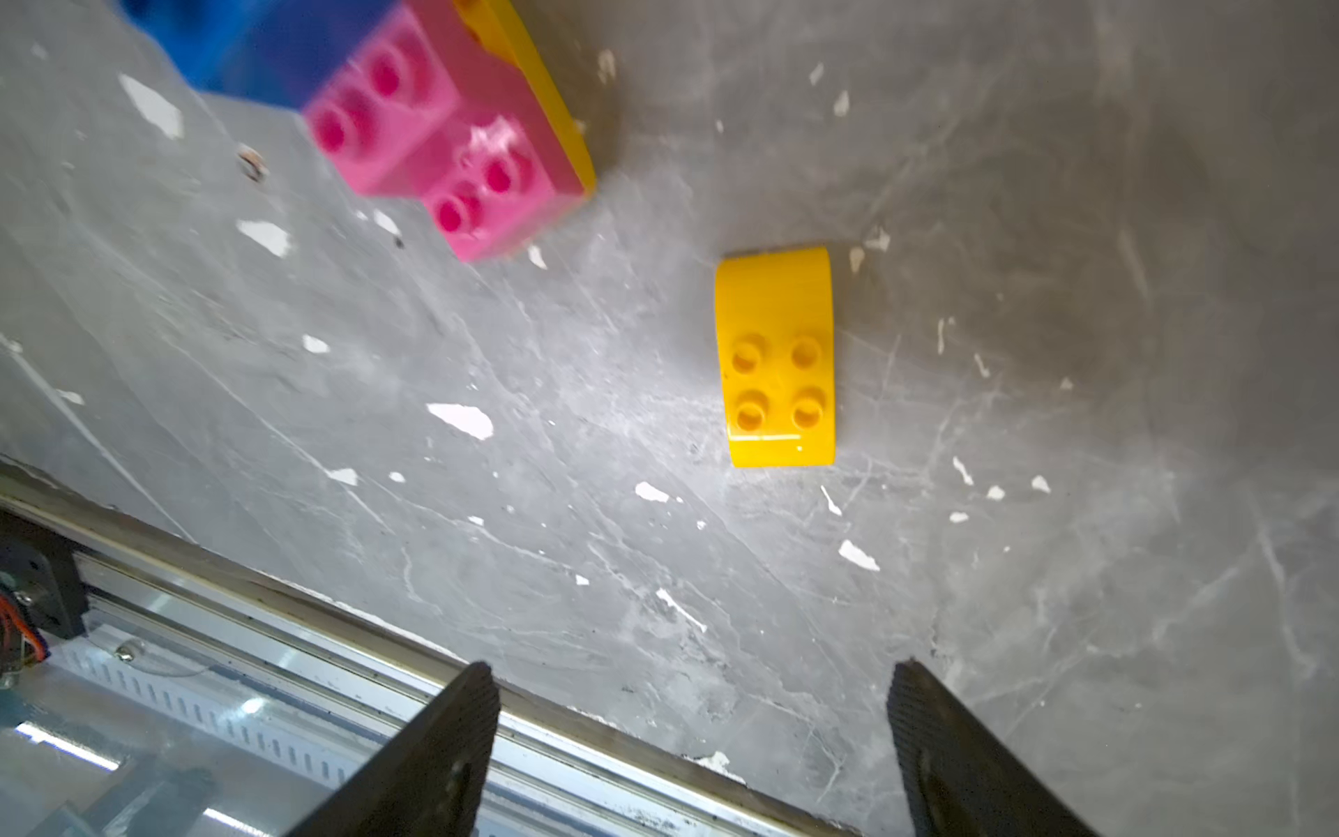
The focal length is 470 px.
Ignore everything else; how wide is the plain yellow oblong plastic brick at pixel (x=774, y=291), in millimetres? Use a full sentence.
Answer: The plain yellow oblong plastic brick at pixel (x=774, y=291) measures 31 millimetres across.
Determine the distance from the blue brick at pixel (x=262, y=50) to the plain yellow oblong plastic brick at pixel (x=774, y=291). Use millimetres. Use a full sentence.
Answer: Measured in 3D, the distance from the blue brick at pixel (x=262, y=50) to the plain yellow oblong plastic brick at pixel (x=774, y=291) is 112 millimetres.
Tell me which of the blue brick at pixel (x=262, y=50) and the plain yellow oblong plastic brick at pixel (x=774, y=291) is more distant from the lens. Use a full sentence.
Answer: When the blue brick at pixel (x=262, y=50) and the plain yellow oblong plastic brick at pixel (x=774, y=291) are compared by camera distance, the farther is the plain yellow oblong plastic brick.
